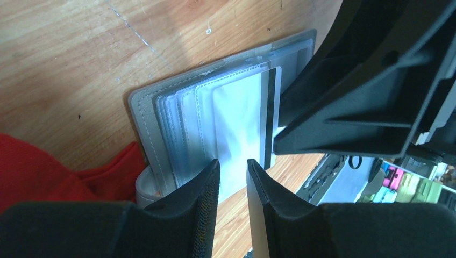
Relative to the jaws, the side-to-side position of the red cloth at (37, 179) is 6.0 centimeters to the left.
